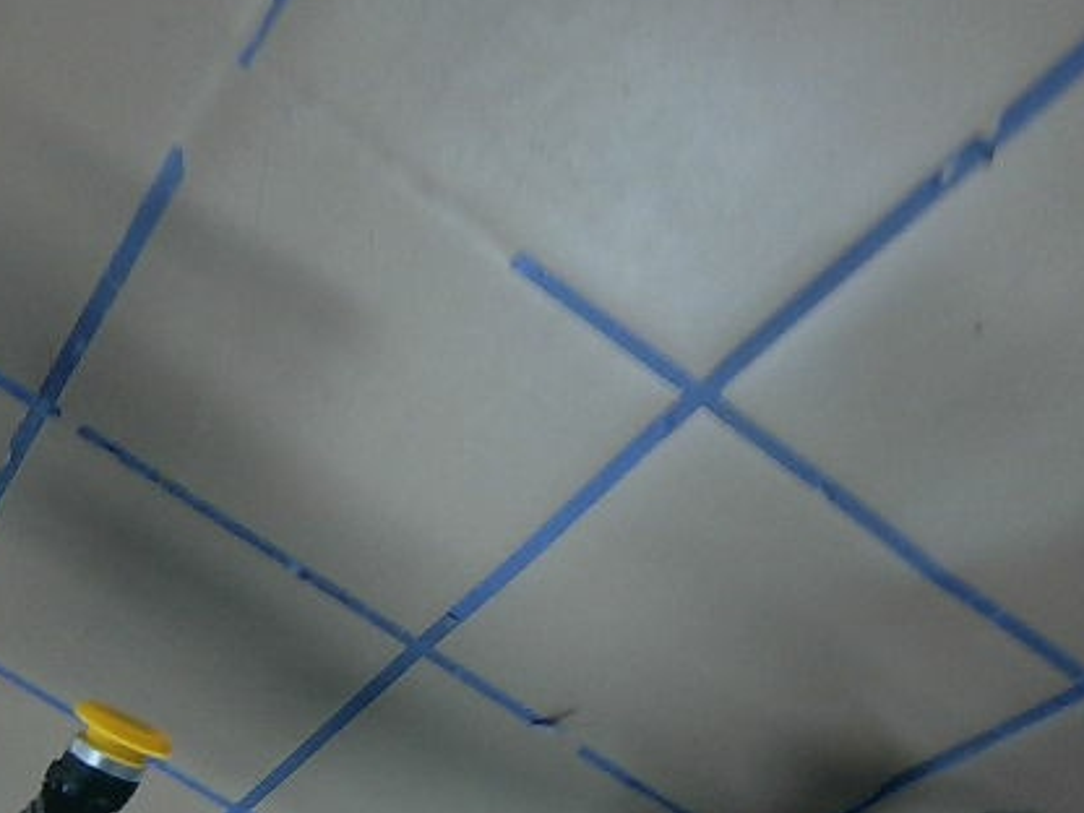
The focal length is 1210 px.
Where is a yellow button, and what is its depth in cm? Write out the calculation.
Location: (115, 730)
Edge pixels: (77, 715), (161, 757)
Size in pixels = sqrt((161 - 77)^2 + (757 - 715)^2) = 94 px
Real size ≈ 4.3 cm
Depth = focal length * real size / size in pixels = 1210 * 4.3 / 94 = 55.4 cm
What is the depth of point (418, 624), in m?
0.664
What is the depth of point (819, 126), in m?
0.450
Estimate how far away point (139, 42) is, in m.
0.490
